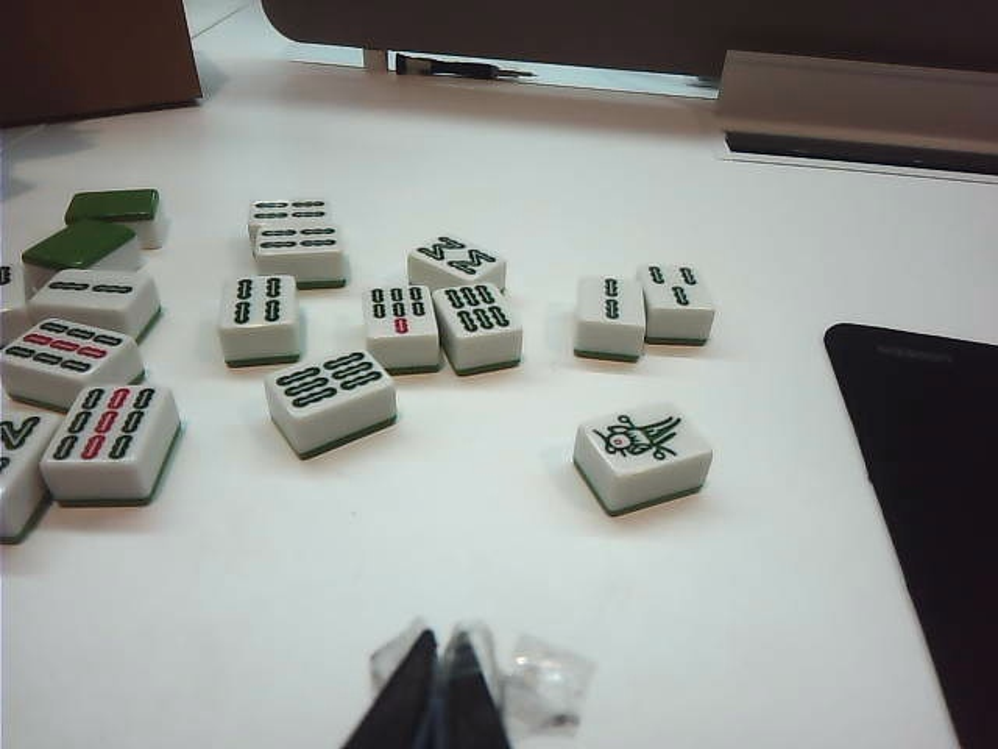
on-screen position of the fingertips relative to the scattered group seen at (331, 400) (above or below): below
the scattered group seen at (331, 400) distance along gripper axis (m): 0.170
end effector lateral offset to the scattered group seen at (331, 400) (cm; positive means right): -6.3
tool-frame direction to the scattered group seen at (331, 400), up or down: down
